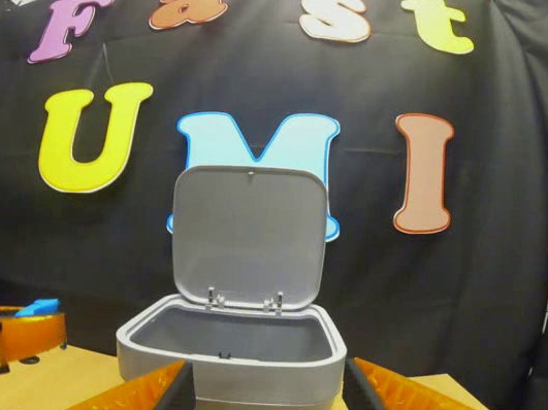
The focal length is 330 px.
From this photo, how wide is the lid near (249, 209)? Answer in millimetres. Best guess: 191 millimetres.
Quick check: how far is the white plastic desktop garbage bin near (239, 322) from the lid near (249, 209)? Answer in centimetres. About 17.2 centimetres apart.
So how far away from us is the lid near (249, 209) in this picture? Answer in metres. 0.396 metres.
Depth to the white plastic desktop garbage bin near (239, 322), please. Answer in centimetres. That's 41.9 centimetres.
